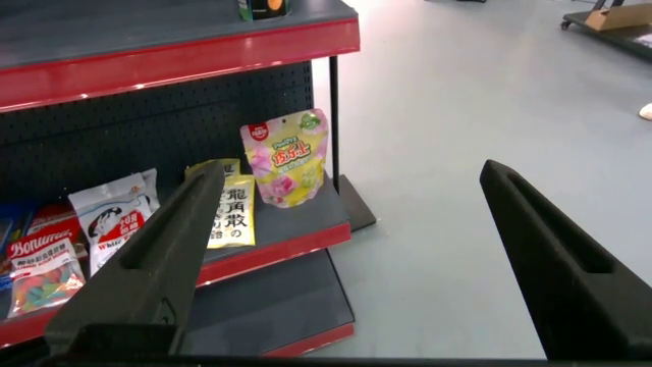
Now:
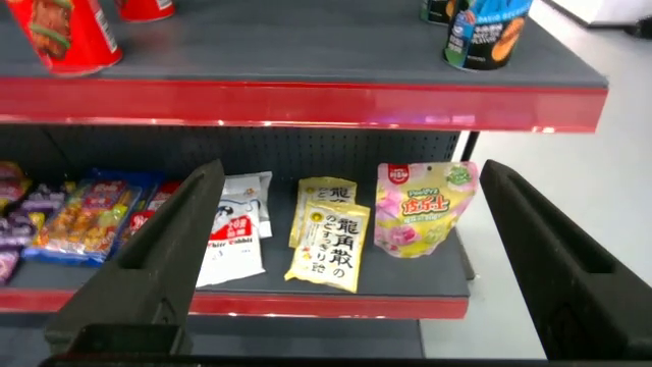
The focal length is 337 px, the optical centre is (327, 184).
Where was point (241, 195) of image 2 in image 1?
[127, 194]
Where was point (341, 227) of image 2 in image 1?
[231, 196]
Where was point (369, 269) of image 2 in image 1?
[263, 224]
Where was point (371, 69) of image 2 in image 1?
[180, 33]
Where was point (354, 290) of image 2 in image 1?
[252, 243]
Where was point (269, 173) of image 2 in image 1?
[153, 171]
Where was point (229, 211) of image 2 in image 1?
[117, 211]
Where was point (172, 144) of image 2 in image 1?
[36, 164]
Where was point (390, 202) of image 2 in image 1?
[261, 158]
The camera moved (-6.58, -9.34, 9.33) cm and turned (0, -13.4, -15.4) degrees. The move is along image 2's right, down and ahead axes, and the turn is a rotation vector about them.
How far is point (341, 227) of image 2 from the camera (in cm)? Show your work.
Same point in image 1: (231, 196)
Lens distortion: small
Without the rotation = (231, 196) rotated by (0, 13.4, 15.4) degrees = (312, 181)
Disparity in y = 181 - 227 = -46 px
Pixels from centre = 181 - 184 = -3 px
Depth = (focal length * move down - pixels from centre * move ahead) / disparity = (337 * (-9.34) - (-3) * 9.33) / (-46) = (-3147.58 - (-27.99)) / (-46) = -3119.59 / (-46) = 67.8 cm
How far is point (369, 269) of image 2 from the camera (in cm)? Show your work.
Same point in image 1: (263, 224)
Lens distortion: small
Without the rotation = (263, 224) rotated by (0, 13.4, 15.4) degrees = (334, 216)
Disparity in y = 216 - 269 = -53 px
Pixels from centre = 216 - 184 = 32 px
Depth = (focal length * move down - pixels from centre * move ahead) / disparity = (337 * (-9.34) - 32 * 9.33) / (-53) = (-3147.58 - 298.56) / (-53) = -3446.14 / (-53) = 65.0 cm
